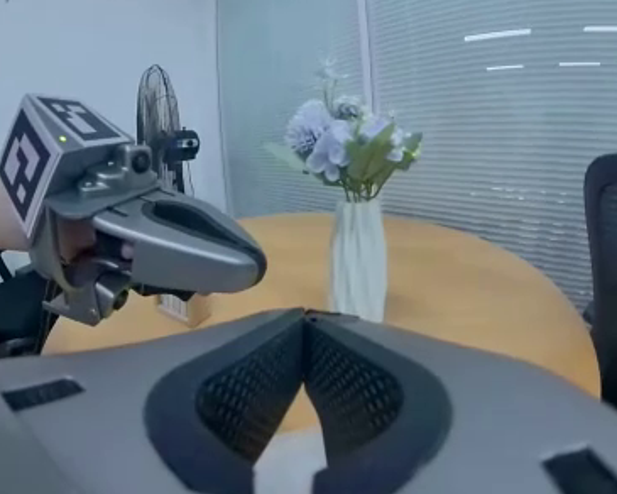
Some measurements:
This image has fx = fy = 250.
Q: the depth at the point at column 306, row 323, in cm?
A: 11.0 centimetres
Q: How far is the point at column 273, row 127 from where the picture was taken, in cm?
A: 119.0 centimetres
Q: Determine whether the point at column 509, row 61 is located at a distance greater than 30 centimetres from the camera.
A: yep
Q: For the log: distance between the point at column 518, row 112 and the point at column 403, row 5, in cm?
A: 52.7 centimetres
